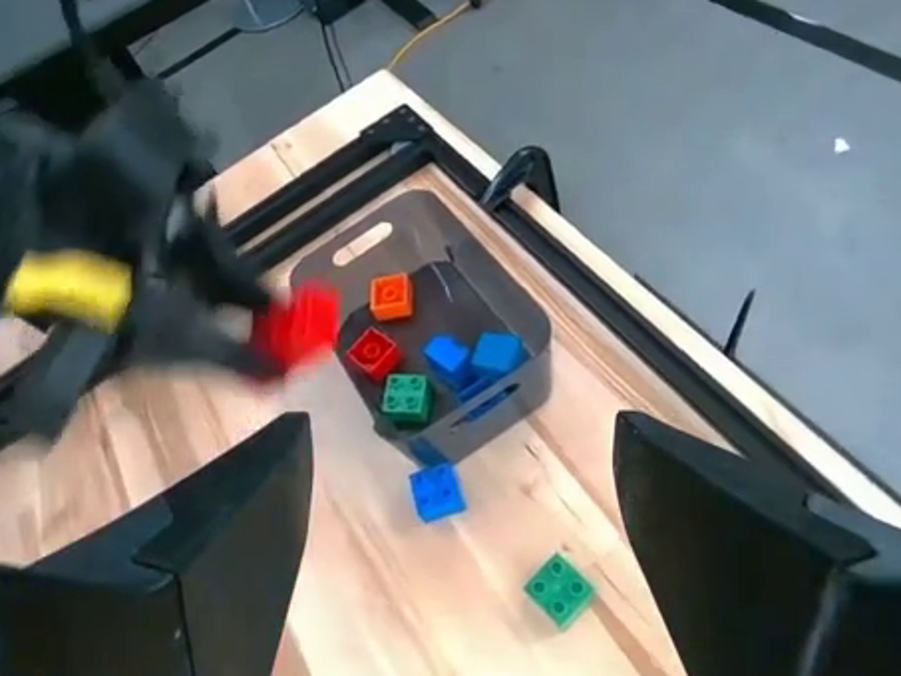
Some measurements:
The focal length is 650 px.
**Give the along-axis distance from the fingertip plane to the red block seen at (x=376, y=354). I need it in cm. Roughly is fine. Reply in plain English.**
The approach-axis offset between the TCP and the red block seen at (x=376, y=354) is 39 cm.

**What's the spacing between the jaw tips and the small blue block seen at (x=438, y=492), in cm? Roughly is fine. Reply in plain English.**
Right now, the small blue block seen at (x=438, y=492) is 36 cm from the gripper tips.

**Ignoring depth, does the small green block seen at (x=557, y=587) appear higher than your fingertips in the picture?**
No.

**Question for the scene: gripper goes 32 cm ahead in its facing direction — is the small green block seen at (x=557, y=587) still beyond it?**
no

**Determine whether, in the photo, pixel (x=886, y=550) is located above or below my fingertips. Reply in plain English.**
In the photo, pixel (x=886, y=550) is below the fingertips.

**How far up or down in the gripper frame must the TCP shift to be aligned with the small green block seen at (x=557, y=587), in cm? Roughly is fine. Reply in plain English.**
Aligning the fingers with the small green block seen at (x=557, y=587), as seen in the wrist camera, takes a vertical move of 24 cm down.

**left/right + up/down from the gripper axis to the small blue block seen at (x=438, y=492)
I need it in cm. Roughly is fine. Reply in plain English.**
To center the small blue block seen at (x=438, y=492) on the tool axis, the gripper moves 1 cm right and 21 cm down.

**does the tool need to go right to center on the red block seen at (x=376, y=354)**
no

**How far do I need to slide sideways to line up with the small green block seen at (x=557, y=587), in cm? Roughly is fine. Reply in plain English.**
The side-to-side move that centers the gripper on the small green block seen at (x=557, y=587) is 8 cm right.

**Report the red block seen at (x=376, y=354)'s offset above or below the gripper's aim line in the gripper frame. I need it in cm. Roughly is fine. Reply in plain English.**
The TCP, moving up or down in the end effector's frame to center on the red block seen at (x=376, y=354), needs to go 15 cm down.

